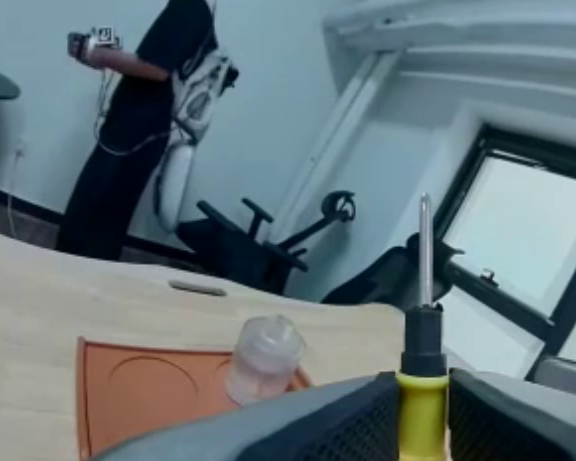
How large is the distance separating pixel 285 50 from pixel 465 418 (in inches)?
87.70

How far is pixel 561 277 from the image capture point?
3.130 ft

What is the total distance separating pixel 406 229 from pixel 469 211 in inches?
15.83

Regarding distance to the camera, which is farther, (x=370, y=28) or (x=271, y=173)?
(x=271, y=173)

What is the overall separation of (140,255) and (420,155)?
1839 millimetres

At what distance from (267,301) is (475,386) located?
642mm

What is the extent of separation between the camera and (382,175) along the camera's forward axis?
169.2cm

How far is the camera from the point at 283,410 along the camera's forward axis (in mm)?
80

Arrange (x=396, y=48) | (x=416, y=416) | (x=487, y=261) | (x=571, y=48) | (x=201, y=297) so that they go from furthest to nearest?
1. (x=396, y=48)
2. (x=487, y=261)
3. (x=571, y=48)
4. (x=201, y=297)
5. (x=416, y=416)

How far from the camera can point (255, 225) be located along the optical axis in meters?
2.002

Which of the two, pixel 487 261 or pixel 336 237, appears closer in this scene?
pixel 487 261

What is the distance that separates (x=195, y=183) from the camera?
6.779 feet

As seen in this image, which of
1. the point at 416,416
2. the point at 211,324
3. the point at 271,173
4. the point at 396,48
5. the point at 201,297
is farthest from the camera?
the point at 271,173

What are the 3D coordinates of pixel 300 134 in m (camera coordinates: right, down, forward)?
(0.070, -0.701, 2.200)

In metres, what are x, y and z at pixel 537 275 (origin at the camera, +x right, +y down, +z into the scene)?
(1.127, 0.227, 1.058)

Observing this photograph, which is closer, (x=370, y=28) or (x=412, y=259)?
(x=412, y=259)

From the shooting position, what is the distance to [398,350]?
2.279 ft

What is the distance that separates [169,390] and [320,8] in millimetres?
2319

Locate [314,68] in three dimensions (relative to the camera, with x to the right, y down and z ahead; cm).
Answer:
(12.8, -115.1, 203.6)

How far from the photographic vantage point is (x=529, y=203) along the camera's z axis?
1.166m

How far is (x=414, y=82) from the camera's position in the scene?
67.83 inches

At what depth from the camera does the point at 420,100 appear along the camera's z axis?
162.6cm

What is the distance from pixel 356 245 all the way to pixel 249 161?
0.968 metres
